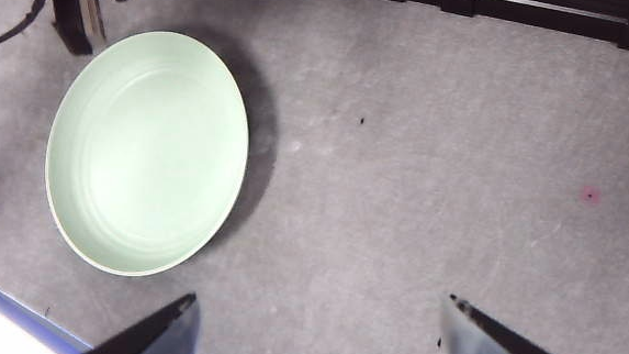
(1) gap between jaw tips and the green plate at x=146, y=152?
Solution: 355 mm
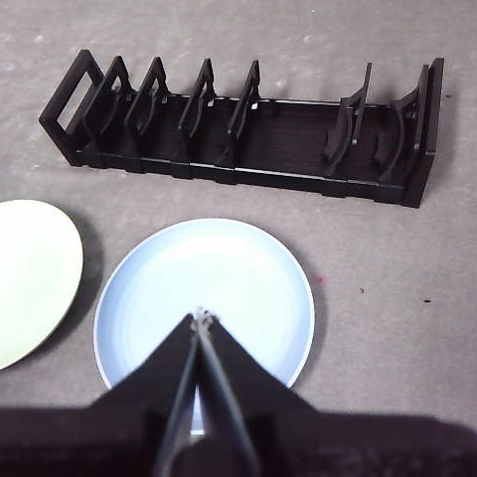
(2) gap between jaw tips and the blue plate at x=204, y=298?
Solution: 313 mm
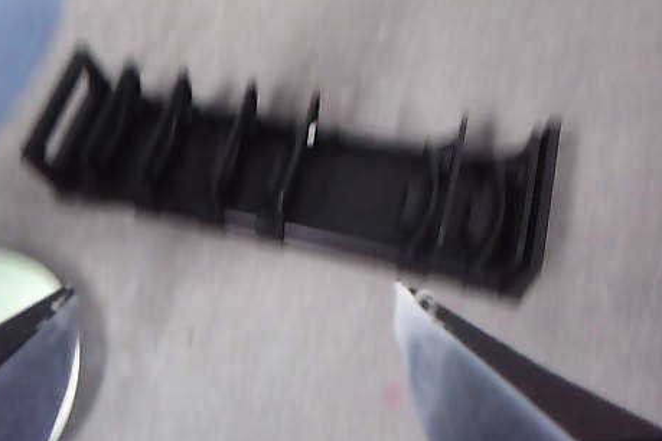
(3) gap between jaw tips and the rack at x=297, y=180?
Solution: 437 mm
